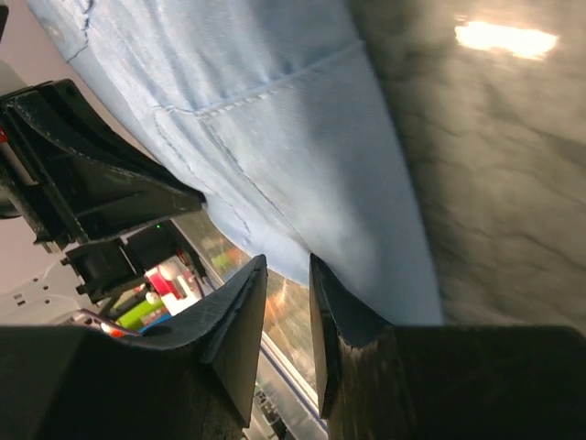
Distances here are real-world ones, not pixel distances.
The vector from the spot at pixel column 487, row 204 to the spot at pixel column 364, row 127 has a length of 1.2 inches.
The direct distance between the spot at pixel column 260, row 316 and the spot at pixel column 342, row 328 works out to 2.7 inches.
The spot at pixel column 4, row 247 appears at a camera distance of 27.8 inches.
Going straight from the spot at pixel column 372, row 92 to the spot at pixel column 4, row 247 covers 34.4 inches.
